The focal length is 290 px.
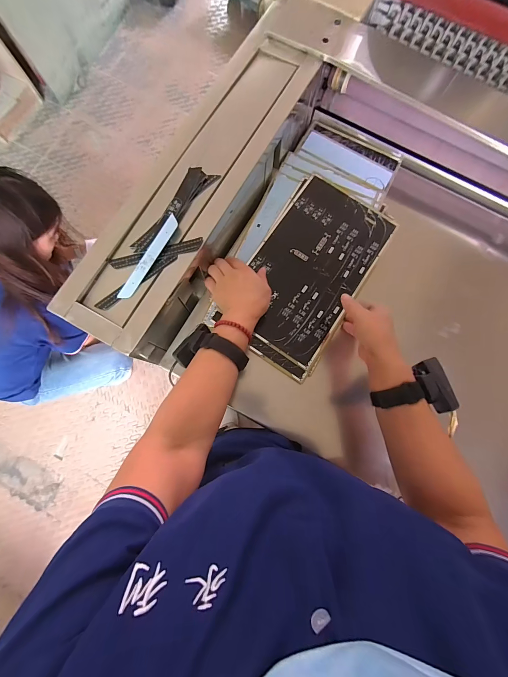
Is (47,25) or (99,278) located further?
(47,25)

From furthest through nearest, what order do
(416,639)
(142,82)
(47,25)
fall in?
(142,82)
(47,25)
(416,639)

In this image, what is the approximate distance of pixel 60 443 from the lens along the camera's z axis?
131.8 centimetres

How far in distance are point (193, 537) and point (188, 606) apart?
0.125 ft

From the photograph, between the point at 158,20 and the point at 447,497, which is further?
the point at 158,20

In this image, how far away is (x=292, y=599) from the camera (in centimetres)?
17.6

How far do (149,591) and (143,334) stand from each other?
303 mm

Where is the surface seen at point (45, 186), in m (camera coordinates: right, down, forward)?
(-1.124, -0.821, 1.548)

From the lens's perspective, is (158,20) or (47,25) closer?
(47,25)

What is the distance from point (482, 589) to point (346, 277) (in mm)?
439

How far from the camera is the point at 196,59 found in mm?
1864

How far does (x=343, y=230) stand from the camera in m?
0.548

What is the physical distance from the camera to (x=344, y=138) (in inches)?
23.72

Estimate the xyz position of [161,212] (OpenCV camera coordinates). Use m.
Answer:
(-0.141, -0.193, 0.440)

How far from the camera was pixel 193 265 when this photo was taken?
445 millimetres

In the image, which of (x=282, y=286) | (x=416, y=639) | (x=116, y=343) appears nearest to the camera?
(x=416, y=639)

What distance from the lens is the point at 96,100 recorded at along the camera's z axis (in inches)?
65.35

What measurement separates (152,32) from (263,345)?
2427 mm

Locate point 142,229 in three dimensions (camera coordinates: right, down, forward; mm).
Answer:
(-170, -166, 438)

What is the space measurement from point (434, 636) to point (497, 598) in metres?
0.074

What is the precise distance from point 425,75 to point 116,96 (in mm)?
1784

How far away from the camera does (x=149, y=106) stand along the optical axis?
5.536ft

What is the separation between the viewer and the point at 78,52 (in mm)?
1628
